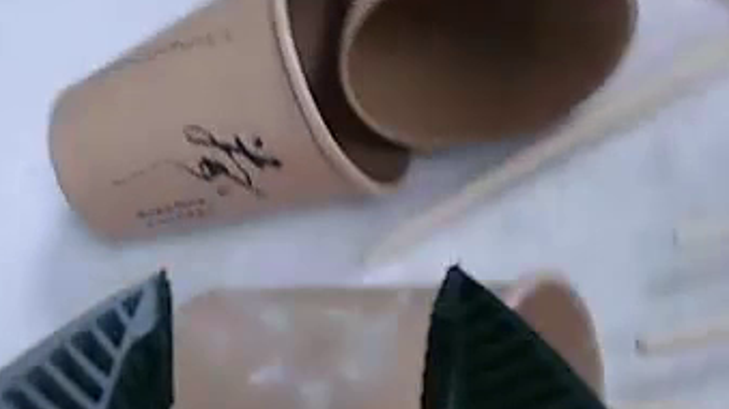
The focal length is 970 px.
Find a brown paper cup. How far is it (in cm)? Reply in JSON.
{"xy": [491, 18], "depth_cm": 27.9}
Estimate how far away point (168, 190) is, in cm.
25.9
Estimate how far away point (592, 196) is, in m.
0.250
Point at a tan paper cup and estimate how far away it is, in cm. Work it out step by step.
Location: (222, 119)
Endpoints: (180, 19), (250, 216)
Size in the image = sqrt((250 - 180)^2 + (216 - 19)^2) = 209 px
Actual size ≈ 5.6 cm
Distance = focal length * actual size / size in the image = 970 * 5.6 / 209 = 26.0 cm
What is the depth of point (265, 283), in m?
0.282
